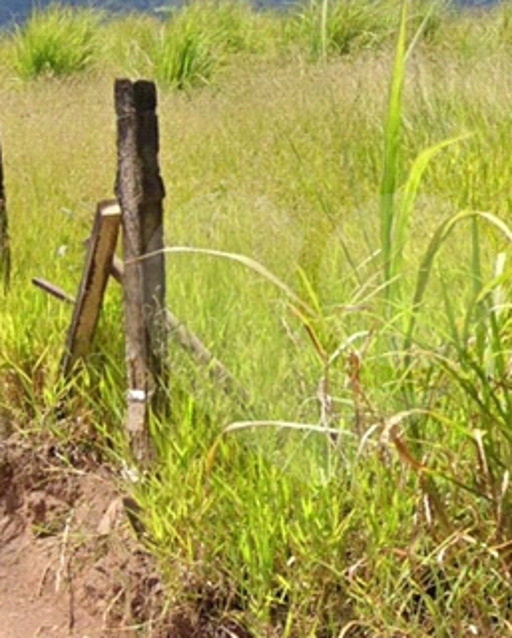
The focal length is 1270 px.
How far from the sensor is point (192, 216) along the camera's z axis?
5.36 meters

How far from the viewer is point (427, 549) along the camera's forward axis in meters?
3.04

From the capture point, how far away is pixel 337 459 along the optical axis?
3.45 m

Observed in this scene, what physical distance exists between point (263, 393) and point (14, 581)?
1.18 meters

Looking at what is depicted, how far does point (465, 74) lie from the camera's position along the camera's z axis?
770 cm

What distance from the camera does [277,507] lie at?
3.50 metres

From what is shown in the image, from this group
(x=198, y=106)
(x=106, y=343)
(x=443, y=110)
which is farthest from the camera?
(x=198, y=106)

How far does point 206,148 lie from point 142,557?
3.64m

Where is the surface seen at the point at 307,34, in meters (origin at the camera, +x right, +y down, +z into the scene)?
(0.48, -2.60, 11.63)

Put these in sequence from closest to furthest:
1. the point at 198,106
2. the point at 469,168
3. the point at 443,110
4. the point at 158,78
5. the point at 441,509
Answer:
the point at 441,509 < the point at 469,168 < the point at 443,110 < the point at 198,106 < the point at 158,78

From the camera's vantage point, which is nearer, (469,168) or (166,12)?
(469,168)

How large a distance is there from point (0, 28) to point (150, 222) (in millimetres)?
10689

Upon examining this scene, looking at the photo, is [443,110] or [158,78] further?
[158,78]

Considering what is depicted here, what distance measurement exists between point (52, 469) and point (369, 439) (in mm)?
1933

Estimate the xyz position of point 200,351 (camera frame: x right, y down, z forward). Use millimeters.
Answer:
(-174, 103, 3993)

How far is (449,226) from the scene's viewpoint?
95.3 inches

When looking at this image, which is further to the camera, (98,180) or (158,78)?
(158,78)

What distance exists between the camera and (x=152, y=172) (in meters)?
4.10

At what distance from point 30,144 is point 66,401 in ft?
12.3

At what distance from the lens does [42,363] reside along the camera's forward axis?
4.91 m

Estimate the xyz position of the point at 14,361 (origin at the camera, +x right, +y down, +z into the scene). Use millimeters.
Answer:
(-934, 167, 4973)

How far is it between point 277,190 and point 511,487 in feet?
11.2

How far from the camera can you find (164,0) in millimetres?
13338
